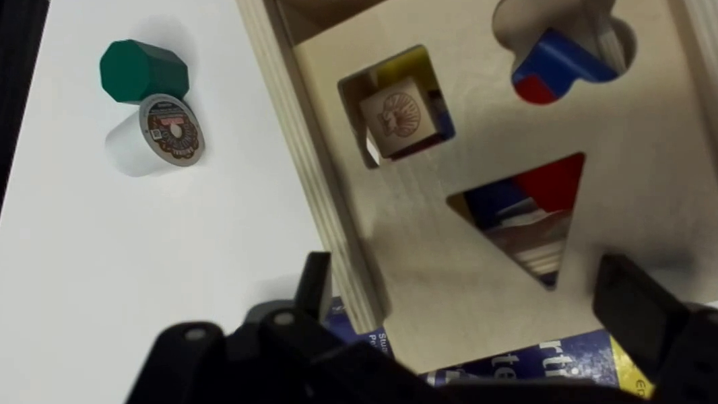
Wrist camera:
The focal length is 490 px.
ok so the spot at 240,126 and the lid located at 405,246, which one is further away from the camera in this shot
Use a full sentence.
Between the lid located at 405,246 and the spot at 240,126, the one that lies farther from the camera is the spot at 240,126.
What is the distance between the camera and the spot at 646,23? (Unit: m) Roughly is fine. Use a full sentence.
From where the picture was taken, the spot at 646,23 is about 0.15 m away.
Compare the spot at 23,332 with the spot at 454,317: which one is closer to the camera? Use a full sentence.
In the comparison between the spot at 23,332 and the spot at 454,317, the closer to the camera is the spot at 454,317.
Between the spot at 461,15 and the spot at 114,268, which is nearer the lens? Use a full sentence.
Comparing the spot at 114,268 with the spot at 461,15, the nearer to the camera is the spot at 461,15.
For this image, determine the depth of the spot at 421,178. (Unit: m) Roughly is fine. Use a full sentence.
The spot at 421,178 has a depth from the camera of 0.17 m.
